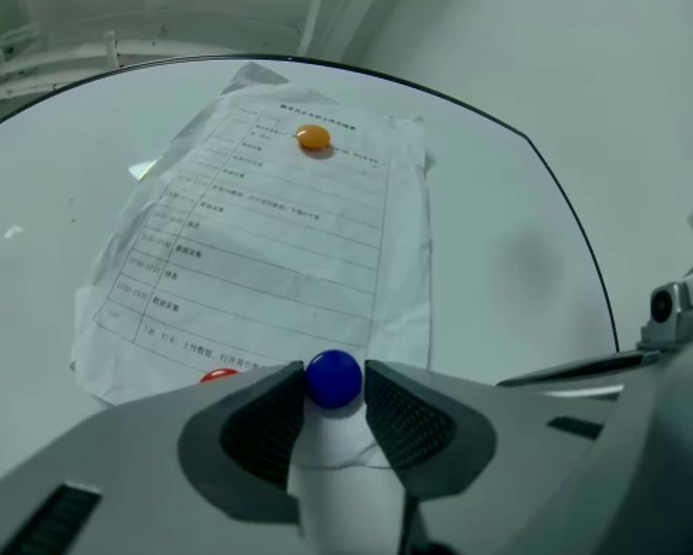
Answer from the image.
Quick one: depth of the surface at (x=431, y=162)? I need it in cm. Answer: The surface at (x=431, y=162) sits 19.6 centimeters from the camera.
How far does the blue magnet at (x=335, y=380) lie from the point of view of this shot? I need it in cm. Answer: By my estimate, the blue magnet at (x=335, y=380) is 11.5 centimeters from the camera.
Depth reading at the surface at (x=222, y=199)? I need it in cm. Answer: The surface at (x=222, y=199) has a depth from the camera of 11.9 centimeters.
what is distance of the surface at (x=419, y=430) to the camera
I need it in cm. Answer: The surface at (x=419, y=430) is at a depth of 7.1 centimeters.
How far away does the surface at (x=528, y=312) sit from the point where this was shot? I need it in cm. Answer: The surface at (x=528, y=312) appears at a camera distance of 17.1 centimeters.
